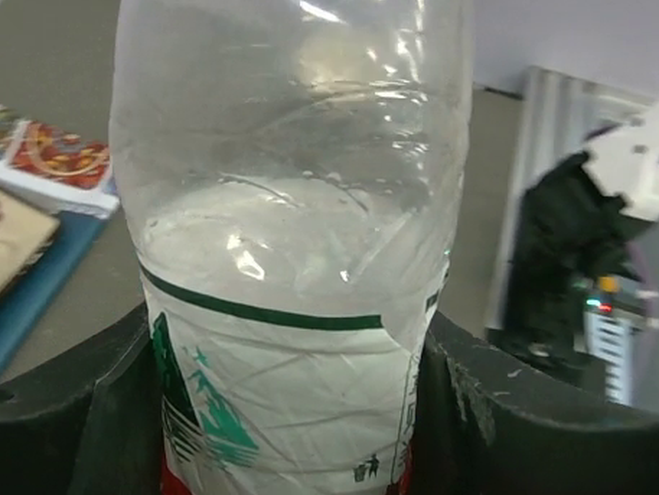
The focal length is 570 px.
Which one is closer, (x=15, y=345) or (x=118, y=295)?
(x=15, y=345)

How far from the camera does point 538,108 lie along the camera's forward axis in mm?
708

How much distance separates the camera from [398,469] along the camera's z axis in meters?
0.095

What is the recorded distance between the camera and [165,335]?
0.292 feet

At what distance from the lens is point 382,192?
3.10 inches

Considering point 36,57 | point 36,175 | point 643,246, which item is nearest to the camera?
point 36,175

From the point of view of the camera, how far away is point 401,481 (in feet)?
0.325

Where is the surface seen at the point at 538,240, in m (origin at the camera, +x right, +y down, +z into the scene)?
(0.178, -0.007, 0.496)

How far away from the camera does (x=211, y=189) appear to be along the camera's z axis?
0.082m

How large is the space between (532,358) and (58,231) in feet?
1.499

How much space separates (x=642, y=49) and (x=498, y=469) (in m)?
0.753

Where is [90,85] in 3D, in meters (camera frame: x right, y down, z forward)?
(-0.288, -0.195, 0.648)

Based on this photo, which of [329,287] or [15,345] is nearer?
[329,287]

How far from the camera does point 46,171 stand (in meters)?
0.571

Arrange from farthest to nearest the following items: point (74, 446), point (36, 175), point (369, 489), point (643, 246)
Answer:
point (643, 246) → point (36, 175) → point (369, 489) → point (74, 446)

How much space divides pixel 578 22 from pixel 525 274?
337 mm

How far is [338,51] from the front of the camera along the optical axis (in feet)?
0.242

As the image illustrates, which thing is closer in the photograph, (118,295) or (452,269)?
(118,295)

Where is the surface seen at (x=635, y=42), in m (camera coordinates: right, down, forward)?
(0.358, -0.241, 0.676)

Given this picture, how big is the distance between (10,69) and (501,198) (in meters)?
0.600

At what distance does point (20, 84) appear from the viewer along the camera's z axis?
0.637m
